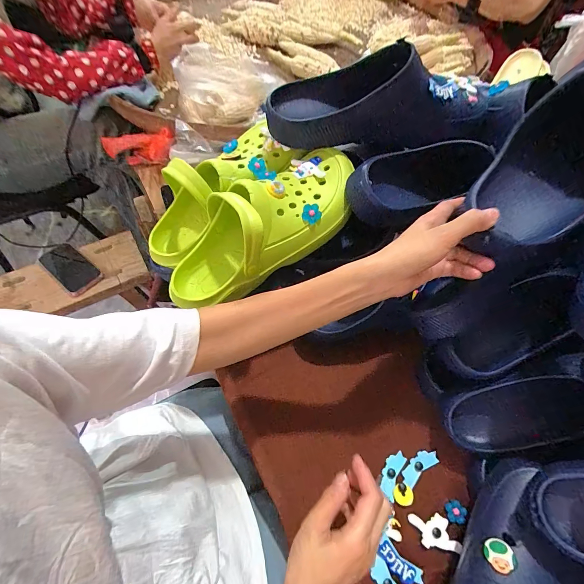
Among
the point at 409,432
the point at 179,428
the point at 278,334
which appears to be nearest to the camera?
the point at 278,334

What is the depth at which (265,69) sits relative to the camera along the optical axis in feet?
2.491

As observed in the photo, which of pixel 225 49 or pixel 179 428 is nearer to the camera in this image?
pixel 179 428

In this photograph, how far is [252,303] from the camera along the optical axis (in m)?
0.327

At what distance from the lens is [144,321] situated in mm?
307

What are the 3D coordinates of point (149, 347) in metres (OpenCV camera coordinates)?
(-0.135, 0.053, 0.302)

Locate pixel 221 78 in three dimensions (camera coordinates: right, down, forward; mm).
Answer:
(-158, -478, 718)

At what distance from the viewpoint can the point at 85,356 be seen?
0.260 meters

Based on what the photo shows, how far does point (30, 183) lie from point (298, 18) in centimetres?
103.4

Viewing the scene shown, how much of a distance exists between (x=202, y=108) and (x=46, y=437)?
0.769 meters

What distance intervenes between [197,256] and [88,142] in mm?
764

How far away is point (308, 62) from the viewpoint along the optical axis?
3.271ft

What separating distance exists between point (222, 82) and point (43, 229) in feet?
4.673

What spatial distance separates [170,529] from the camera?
1.308 ft

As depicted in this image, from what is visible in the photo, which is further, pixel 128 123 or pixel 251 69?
pixel 128 123

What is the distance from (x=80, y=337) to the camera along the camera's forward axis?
258mm

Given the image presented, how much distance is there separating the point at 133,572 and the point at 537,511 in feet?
1.406

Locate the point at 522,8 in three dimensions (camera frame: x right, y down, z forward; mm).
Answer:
(634, -781, 886)

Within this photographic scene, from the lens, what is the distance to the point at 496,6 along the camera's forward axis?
89.8 centimetres

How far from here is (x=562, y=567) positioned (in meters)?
0.291

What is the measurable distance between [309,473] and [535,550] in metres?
0.253

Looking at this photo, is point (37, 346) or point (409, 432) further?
point (409, 432)

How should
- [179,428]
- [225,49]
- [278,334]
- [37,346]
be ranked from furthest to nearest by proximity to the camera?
[225,49] → [179,428] → [278,334] → [37,346]
